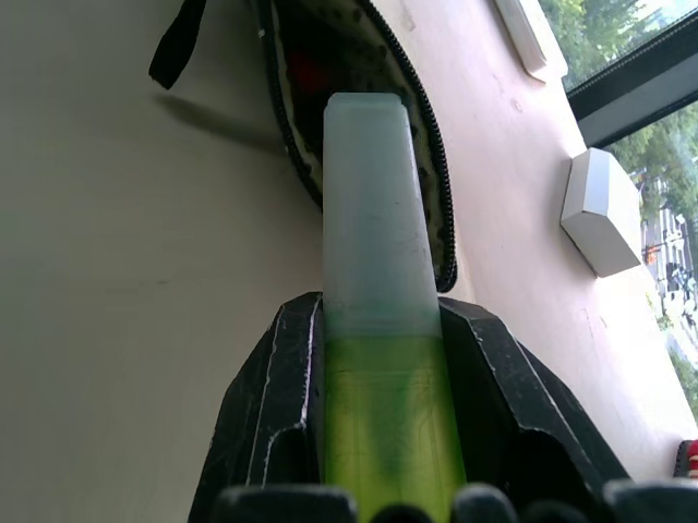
If you measured straight from pixel (462,433) to pixel (482,276) with a ruler, what would you get?
(A) 15 cm
(B) 23 cm
B

Can you tell how far pixel (352,78) is from the camera?
(A) 17 cm
(B) 10 cm
A

How far away does pixel (594,307) sit from the point where this was shot?
(A) 88 cm
(B) 41 cm
B

Please tell me the depth of pixel (331,269) as seen from the camera.
(A) 9 cm
(B) 6 cm
(C) 3 cm
A

Can you tell how far pixel (411,76) is from the camera?
(A) 16 cm
(B) 8 cm
(C) 32 cm
(D) 4 cm
A

is pixel (321,317) further away than 4 cm from cam
(A) Yes
(B) No
A

Pixel (462,433) and pixel (482,276): which one is nearer to the camera?
(A) pixel (482,276)
(B) pixel (462,433)
B

Let me check the distance from pixel (352,78) to pixel (321,317).
(A) 20 cm
(B) 12 cm
B

